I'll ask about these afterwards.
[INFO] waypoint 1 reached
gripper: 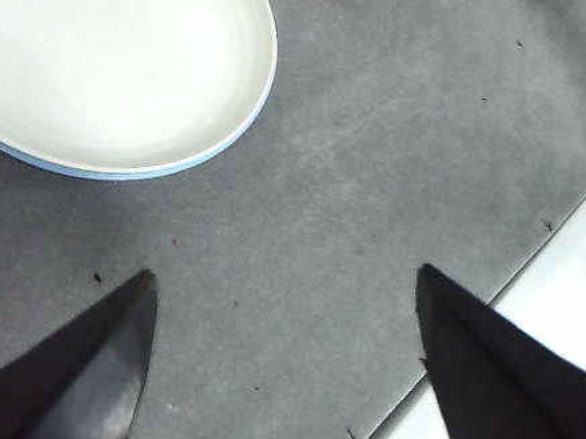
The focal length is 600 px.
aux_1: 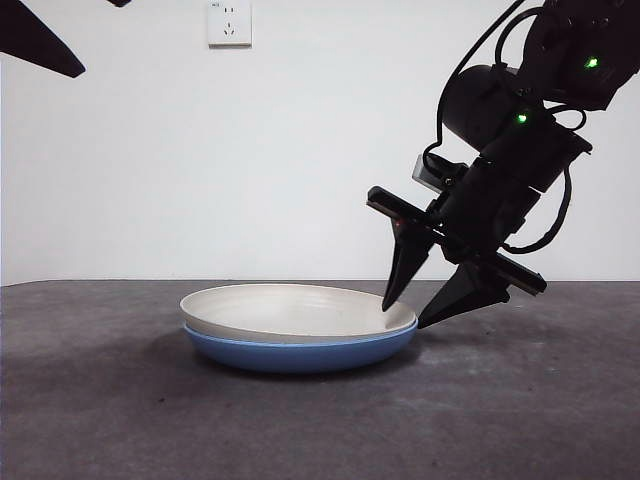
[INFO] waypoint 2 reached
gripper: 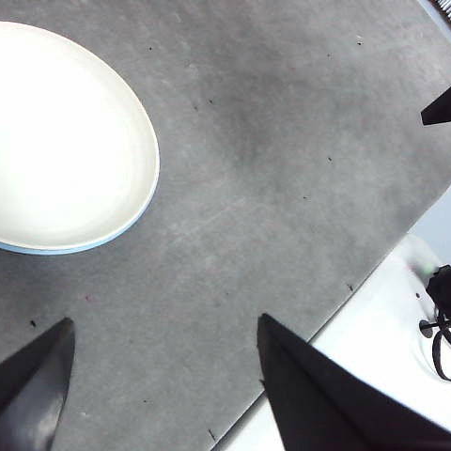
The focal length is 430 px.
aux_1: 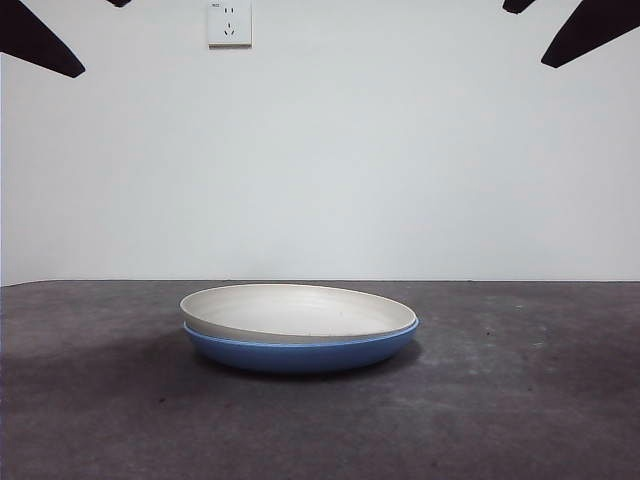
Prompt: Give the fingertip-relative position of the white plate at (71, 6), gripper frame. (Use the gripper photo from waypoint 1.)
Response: 12.5 centimeters left, 2.1 centimeters up and 24.7 centimeters forward

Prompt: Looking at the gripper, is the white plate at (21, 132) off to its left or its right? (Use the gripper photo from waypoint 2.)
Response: left

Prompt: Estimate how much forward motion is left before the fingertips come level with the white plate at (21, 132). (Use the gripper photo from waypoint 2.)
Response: 25.7 centimeters

